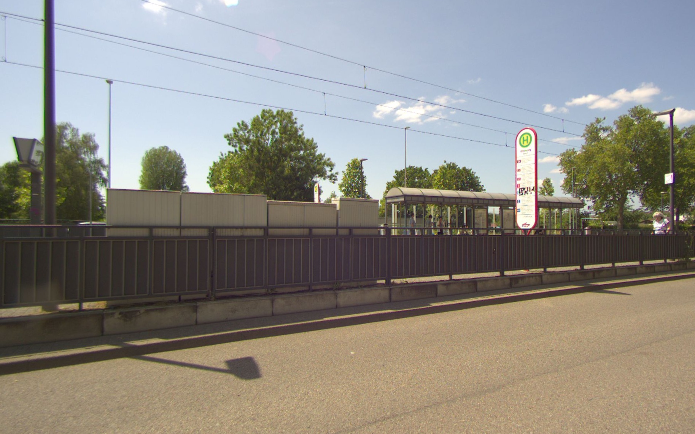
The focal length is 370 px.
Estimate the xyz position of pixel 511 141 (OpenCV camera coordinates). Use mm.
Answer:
(3797, -1679, 8625)

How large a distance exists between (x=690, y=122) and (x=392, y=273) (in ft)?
263

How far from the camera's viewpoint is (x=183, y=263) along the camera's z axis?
4893 mm

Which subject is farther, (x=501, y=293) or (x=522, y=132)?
(x=522, y=132)

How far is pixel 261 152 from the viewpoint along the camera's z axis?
48934 millimetres

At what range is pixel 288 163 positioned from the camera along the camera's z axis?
55.8 m

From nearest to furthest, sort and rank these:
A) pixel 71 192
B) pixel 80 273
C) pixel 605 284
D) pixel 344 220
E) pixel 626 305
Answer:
pixel 80 273, pixel 344 220, pixel 626 305, pixel 605 284, pixel 71 192

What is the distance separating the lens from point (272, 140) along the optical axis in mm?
48773

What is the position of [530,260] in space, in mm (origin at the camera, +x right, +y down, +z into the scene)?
(4062, 923, 8220)

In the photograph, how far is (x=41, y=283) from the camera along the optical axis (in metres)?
4.21

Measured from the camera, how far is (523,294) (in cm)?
710

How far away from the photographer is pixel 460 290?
697 centimetres

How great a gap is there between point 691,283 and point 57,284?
40.5 ft

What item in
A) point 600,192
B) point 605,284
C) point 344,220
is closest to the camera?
point 344,220

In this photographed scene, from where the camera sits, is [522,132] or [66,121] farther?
[66,121]

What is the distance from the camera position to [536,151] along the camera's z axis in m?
8.41

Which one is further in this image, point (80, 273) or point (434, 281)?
point (434, 281)

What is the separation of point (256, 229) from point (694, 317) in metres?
6.93

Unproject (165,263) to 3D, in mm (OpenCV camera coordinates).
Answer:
(-2321, 565, 4825)

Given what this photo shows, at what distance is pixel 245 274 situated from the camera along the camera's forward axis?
17.2 ft

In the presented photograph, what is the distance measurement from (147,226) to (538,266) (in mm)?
8112

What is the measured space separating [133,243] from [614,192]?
204ft

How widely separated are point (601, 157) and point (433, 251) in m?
56.4
